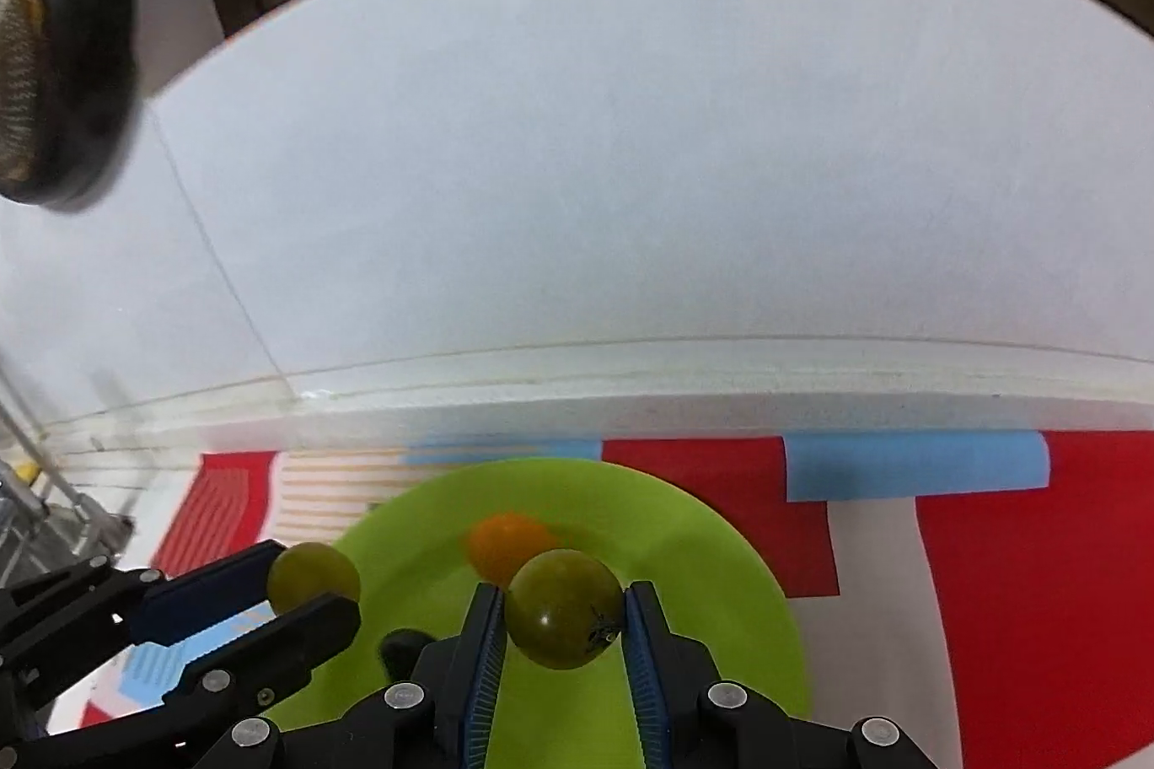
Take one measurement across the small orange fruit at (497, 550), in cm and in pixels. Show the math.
True size ≈ 3.3 cm
Endpoints: (474, 568), (537, 520)
Size in pixels = √((537 − 474)² + (568 − 520)²) = 79 px
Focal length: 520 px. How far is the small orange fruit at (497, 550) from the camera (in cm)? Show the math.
Depth = focal length × true size ÷ size in pixels = 520 × 3.3 ÷ 79 = 21.7 cm
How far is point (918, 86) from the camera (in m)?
0.116
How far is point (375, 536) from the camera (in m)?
0.232
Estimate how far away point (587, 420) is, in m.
0.246
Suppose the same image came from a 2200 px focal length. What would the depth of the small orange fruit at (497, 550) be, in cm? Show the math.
Depth = focal length × true size ÷ size in pixels = 2200 × 3.3 ÷ 79 = 91.9 cm
